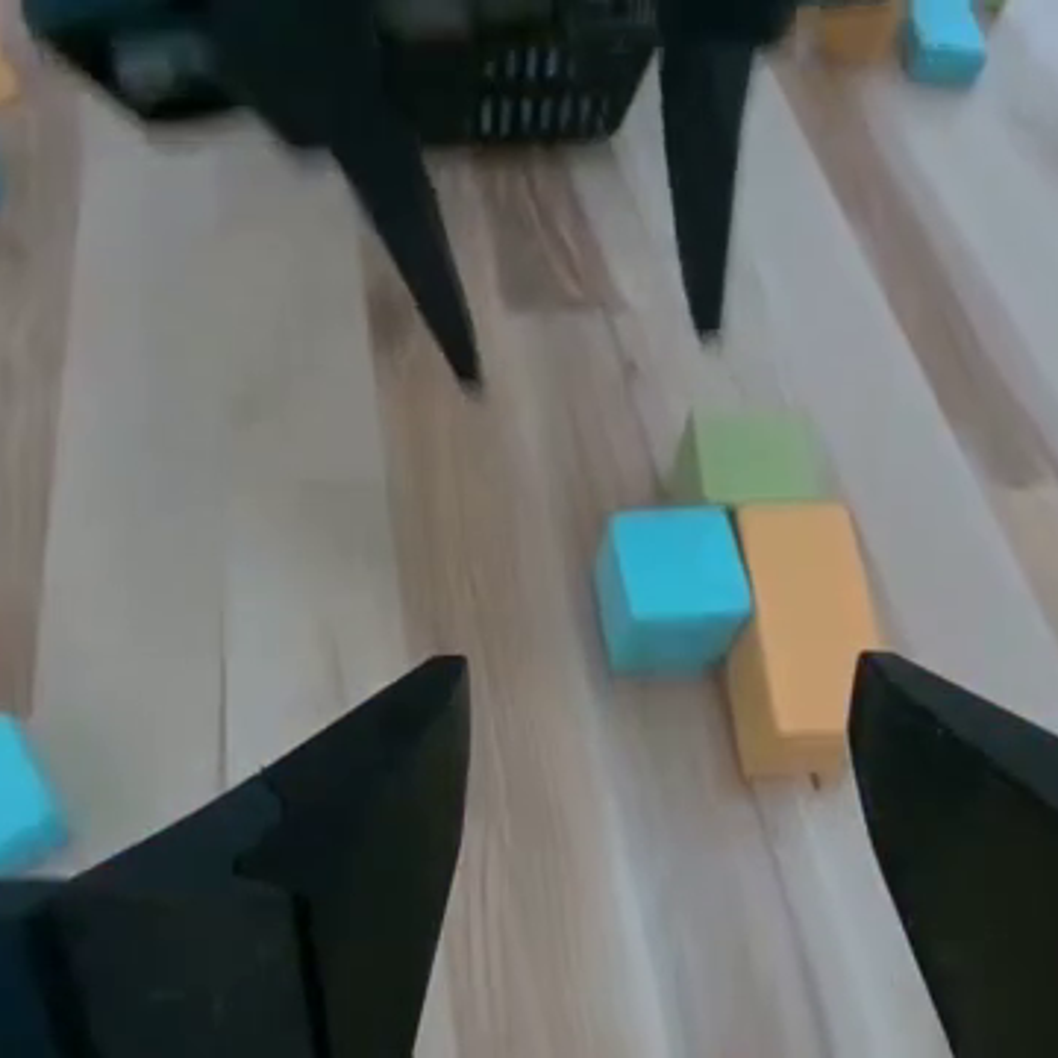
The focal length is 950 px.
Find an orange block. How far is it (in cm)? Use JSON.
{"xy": [812, 630], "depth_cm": 22.1}
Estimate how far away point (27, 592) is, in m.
0.235
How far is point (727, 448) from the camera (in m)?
0.246
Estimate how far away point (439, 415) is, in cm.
27.9
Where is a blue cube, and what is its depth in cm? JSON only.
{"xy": [668, 568], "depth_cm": 22.4}
